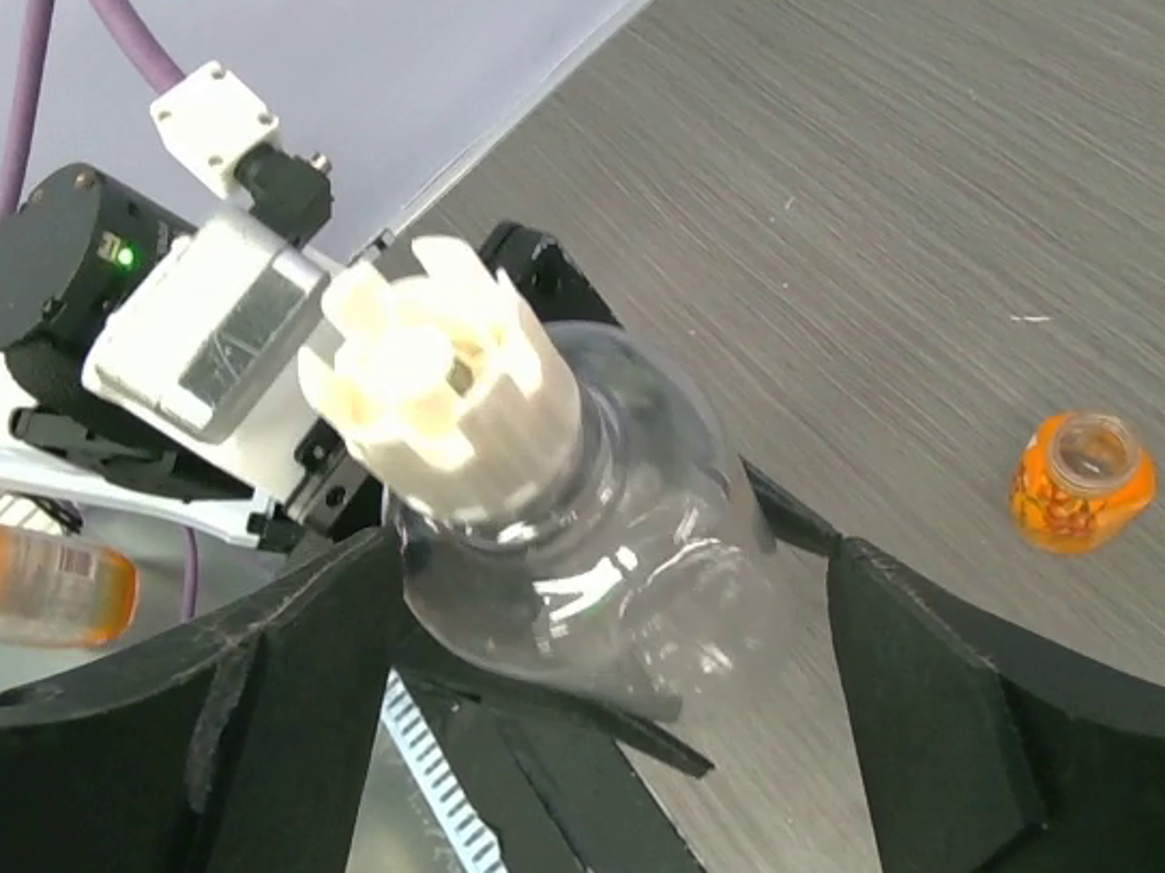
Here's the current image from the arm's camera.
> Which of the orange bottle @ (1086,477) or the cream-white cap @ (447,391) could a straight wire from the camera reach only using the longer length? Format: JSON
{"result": "the orange bottle"}
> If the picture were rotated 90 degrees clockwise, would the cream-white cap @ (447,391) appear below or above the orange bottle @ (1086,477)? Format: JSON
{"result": "above"}
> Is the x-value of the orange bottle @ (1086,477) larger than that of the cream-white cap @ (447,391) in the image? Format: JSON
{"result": "yes"}
